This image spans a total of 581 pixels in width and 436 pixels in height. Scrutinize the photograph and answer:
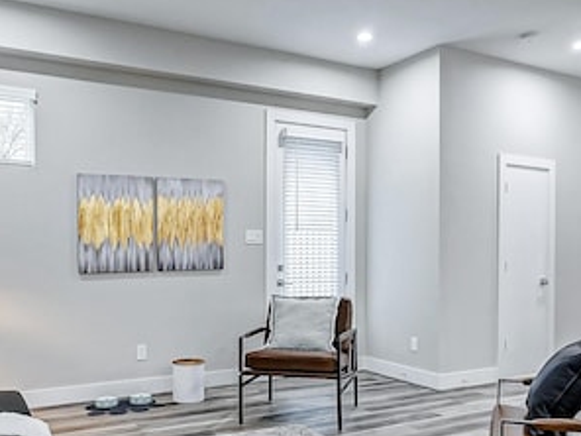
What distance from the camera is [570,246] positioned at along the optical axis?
600 centimetres

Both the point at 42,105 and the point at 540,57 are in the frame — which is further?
the point at 540,57

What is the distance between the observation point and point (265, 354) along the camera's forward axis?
167 inches

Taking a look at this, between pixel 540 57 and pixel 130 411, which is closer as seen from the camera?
pixel 130 411

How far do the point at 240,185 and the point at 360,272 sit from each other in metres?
1.49

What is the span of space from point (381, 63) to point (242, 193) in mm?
1804

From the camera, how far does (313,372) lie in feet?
13.5

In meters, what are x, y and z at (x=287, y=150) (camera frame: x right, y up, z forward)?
(-0.02, 0.60, 5.75)

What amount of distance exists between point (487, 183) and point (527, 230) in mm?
658

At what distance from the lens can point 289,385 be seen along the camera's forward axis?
5.29m

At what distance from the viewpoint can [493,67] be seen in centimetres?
564

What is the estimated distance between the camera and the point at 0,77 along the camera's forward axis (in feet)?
15.2

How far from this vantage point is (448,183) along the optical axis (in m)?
5.28

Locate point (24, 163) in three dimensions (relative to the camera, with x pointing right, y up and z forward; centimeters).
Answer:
(-195, 38, 466)

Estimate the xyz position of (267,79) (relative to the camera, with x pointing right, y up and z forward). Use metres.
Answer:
(-0.19, 1.17, 5.47)

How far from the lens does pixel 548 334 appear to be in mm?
5812

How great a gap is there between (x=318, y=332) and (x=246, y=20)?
7.96 ft

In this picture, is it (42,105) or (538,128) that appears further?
(538,128)

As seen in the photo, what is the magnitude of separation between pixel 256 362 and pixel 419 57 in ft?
10.1

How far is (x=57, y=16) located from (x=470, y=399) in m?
4.24

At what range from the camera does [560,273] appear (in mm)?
5930
